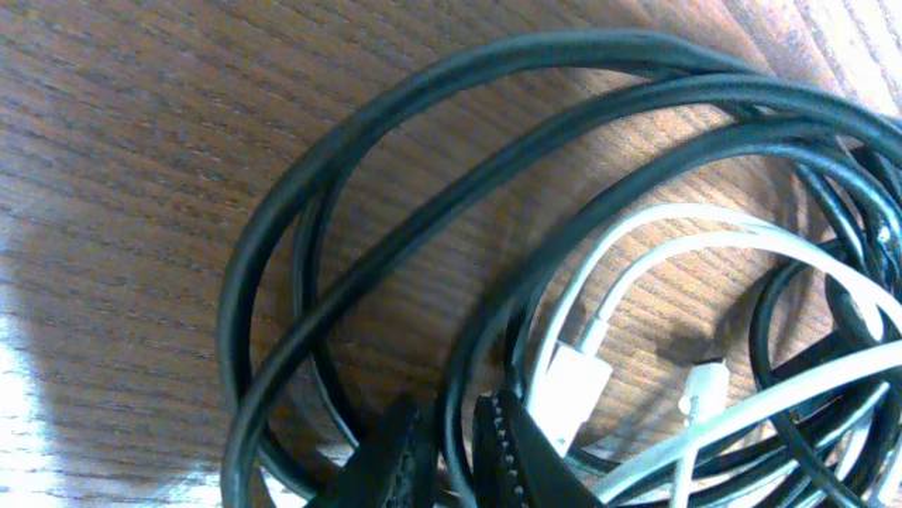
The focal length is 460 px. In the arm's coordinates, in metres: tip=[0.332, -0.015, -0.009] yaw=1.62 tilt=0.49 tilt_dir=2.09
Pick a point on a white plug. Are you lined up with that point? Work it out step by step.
White plug: at (578, 374)
Going straight down, the gripper lands at: (445, 411)
Error right in the image: about 0.034 m
Error up in the image: about 0.001 m
Image right, in the arm's axes = (cos(yaw), sin(yaw)) = (cos(1.62), sin(1.62)) = (-0.049, 0.999)
Image up, in the arm's axes = (-sin(yaw), cos(yaw)) = (-0.999, -0.049)
Move = error right * image right + error up * image up = 0.034 * (-0.049, 0.999) + 0.001 * (-0.999, -0.049) = (-0.003, 0.034) m
New position = tip + move = (0.332, -0.015) + (-0.003, 0.034) = (0.329, 0.019) m
Length of the move = sqrt((-0.003)^2 + 0.034^2) = 0.034 m
Lined up (within 0.02 m)? 0.034 >= 0.02, so no
